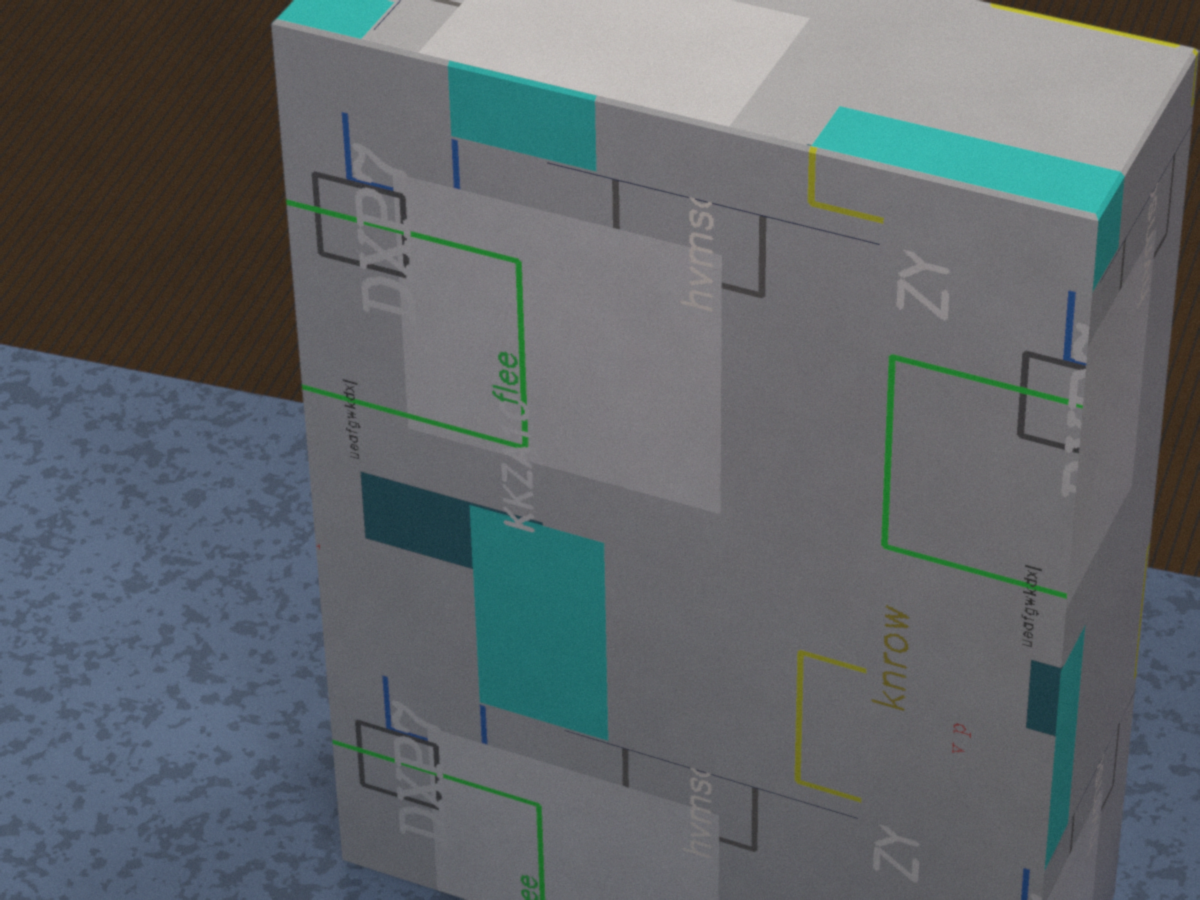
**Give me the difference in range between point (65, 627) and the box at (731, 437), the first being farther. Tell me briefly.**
Point (65, 627) is 18.9 centimeters farther back.

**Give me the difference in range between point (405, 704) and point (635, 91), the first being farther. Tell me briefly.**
Point (405, 704) is 11.9 centimeters farther back.

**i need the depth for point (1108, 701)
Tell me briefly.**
Close to 75.9 centimeters.

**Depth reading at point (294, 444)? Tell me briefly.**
It's 95.0 centimeters away.

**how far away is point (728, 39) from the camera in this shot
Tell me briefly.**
Roughly 68.7 centimeters from the viewpoint.

